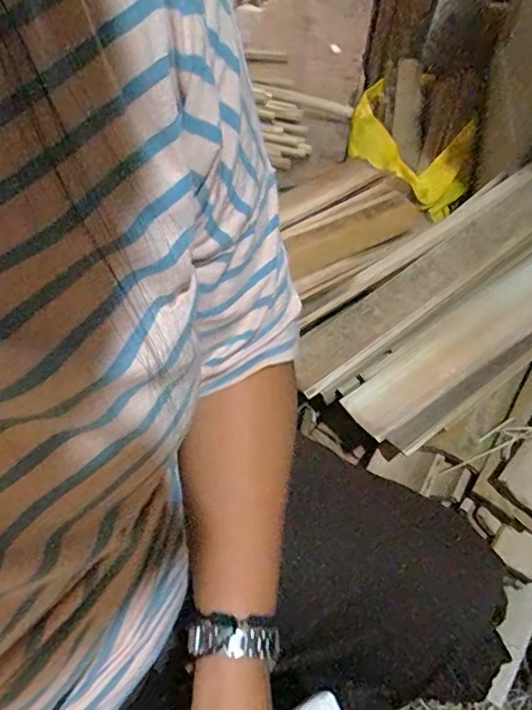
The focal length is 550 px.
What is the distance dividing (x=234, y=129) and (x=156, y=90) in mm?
54

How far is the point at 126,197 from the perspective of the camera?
208 millimetres

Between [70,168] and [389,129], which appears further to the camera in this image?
[389,129]

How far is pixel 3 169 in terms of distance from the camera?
0.553 feet

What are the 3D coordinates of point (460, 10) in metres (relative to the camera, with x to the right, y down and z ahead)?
(0.387, -0.683, 1.087)

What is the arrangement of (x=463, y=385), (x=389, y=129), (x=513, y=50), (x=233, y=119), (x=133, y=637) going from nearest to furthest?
(x=233, y=119)
(x=133, y=637)
(x=463, y=385)
(x=513, y=50)
(x=389, y=129)

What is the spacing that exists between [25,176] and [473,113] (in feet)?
3.33

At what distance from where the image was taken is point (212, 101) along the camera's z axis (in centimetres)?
23.6

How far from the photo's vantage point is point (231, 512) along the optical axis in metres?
0.33

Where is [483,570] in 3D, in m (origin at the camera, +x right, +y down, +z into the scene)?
(0.220, 0.219, 0.555)

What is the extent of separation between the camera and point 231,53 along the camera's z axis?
0.811ft

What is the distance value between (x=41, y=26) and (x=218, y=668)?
29.8 cm

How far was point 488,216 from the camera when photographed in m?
0.68

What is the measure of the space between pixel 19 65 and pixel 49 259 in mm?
60

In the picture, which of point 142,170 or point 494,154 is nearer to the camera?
point 142,170

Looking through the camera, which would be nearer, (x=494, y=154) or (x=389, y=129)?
(x=494, y=154)

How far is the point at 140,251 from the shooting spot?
0.21m

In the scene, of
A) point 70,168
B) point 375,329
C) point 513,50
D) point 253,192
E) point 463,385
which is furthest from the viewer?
point 513,50

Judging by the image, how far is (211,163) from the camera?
246 millimetres

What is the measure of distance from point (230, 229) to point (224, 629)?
0.21m

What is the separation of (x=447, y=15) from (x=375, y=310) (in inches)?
33.50

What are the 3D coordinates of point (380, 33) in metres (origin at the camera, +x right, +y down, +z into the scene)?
(0.239, -0.670, 1.142)

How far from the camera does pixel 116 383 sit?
0.692 feet
